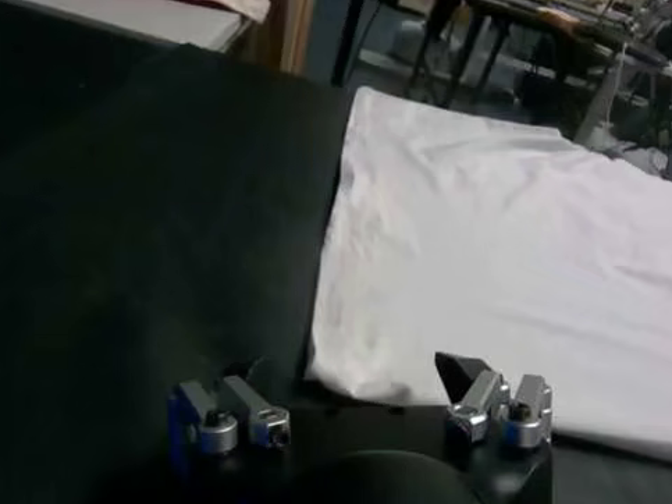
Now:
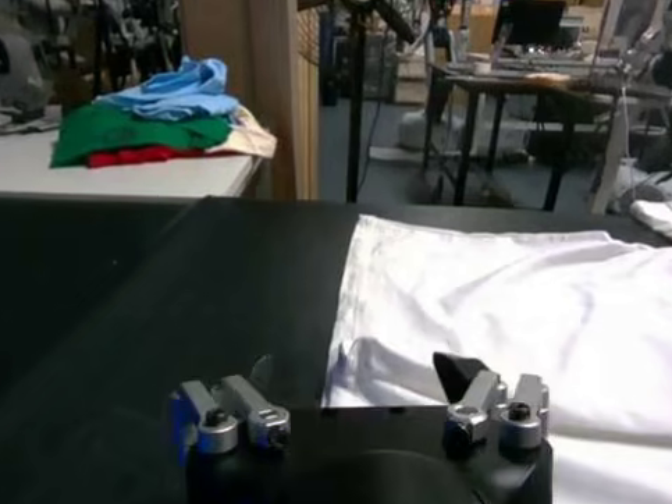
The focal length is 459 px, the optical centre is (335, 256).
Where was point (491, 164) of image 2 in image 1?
[477, 97]
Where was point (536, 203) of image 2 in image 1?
hidden
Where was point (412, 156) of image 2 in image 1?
[401, 69]
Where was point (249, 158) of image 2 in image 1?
[238, 16]
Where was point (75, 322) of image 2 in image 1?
[36, 134]
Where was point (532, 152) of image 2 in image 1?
[519, 94]
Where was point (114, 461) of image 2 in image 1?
[72, 264]
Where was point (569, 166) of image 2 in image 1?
[549, 116]
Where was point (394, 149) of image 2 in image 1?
[385, 57]
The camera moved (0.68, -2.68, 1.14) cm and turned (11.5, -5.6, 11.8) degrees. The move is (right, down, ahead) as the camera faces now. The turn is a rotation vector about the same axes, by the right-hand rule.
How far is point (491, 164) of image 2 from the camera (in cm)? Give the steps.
In image 1: (477, 97)
Lens distortion: small
Corrected for the turn = (477, 97) rotated by (-11.5, 5.6, -11.8) degrees = (492, 162)
Disparity in y = 162 − 164 = -2 px, too small to triangulate
Estimated depth ≈ 342.9 cm
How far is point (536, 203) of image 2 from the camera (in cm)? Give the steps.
In image 1: hidden, so can't triangulate
Estimated depth ≈ 284.6 cm
